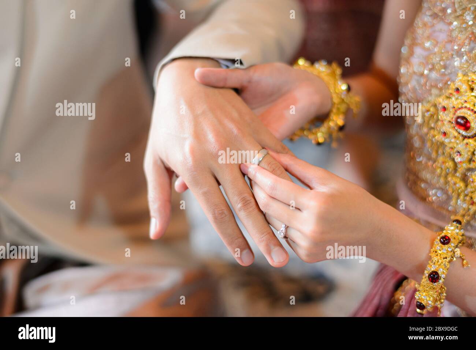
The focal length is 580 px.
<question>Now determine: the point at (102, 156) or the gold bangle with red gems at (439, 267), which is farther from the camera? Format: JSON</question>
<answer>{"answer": "point at (102, 156)"}</answer>
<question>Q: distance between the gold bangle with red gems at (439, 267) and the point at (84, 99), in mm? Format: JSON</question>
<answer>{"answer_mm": 364}</answer>
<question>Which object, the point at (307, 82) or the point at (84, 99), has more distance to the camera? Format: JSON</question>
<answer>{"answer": "point at (84, 99)"}</answer>
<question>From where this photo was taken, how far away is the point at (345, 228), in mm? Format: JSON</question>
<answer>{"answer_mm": 393}</answer>
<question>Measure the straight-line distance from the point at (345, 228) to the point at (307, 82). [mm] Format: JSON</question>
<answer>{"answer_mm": 147}</answer>
